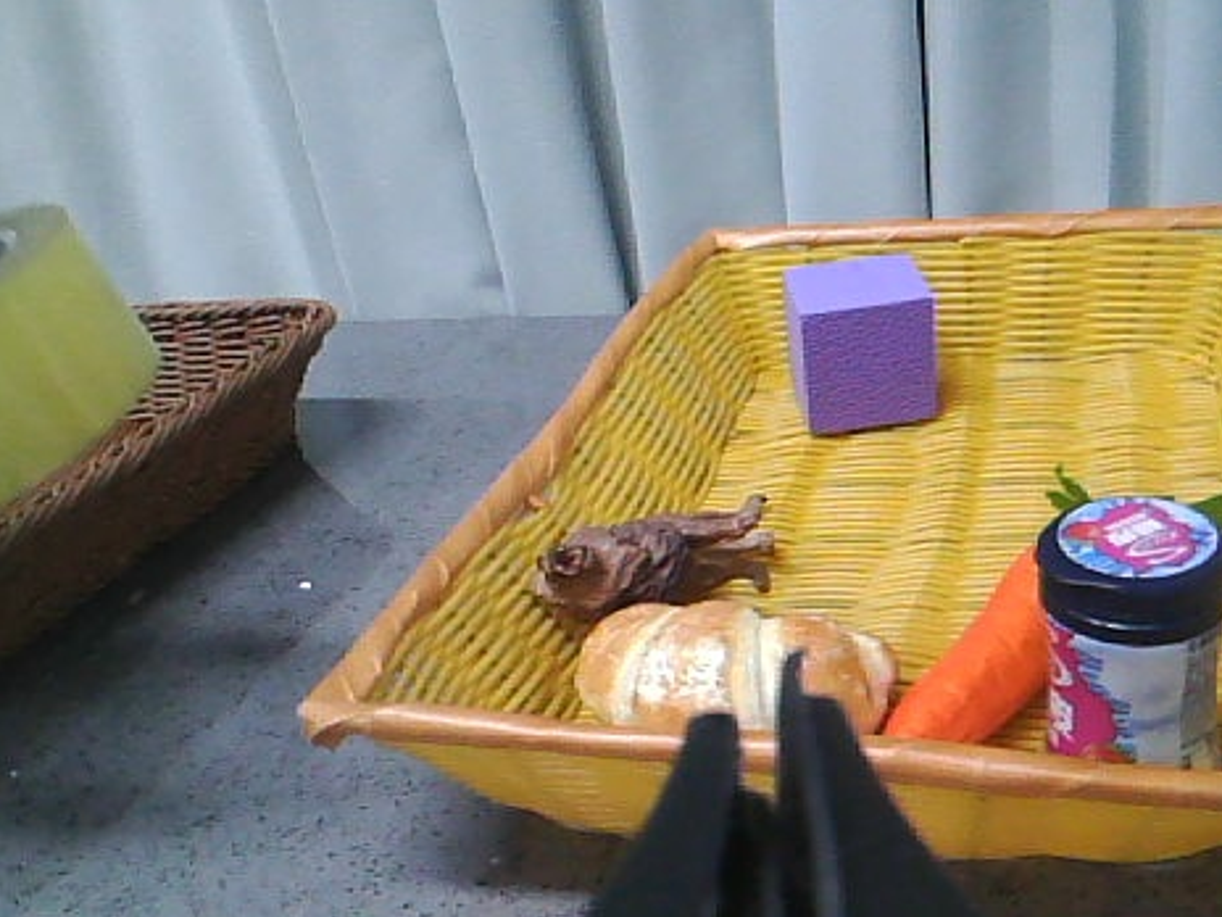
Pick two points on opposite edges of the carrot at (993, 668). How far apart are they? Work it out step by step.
Physical size ≈ 2.7 cm
Endpoints: (958, 639), (1031, 700)
Size in pixels = √((1031 - 958)² + (700 - 639)²) = 95 px
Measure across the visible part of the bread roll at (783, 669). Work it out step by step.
Physical size ≈ 9.5 cm
Endpoints: (578, 663), (896, 673)
Size in pixels = √((896 - 578)² + (673 - 663)²) = 318 px
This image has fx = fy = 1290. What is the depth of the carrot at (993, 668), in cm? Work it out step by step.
Distance = focal length × physical size / size in pixels = 1290 × 2.7 / 95 = 36.7 cm
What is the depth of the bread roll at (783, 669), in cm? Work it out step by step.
Distance = focal length × physical size / size in pixels = 1290 × 9.5 / 318 = 38.5 cm
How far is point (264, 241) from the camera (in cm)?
88.8
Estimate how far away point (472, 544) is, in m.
0.437
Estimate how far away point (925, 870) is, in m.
0.084
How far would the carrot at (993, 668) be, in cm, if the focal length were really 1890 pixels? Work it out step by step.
Distance = focal length × physical size / size in pixels = 1890 × 2.7 / 95 = 53.7 cm
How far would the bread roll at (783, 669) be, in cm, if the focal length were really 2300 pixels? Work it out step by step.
Distance = focal length × physical size / size in pixels = 2300 × 9.5 / 318 = 68.7 cm
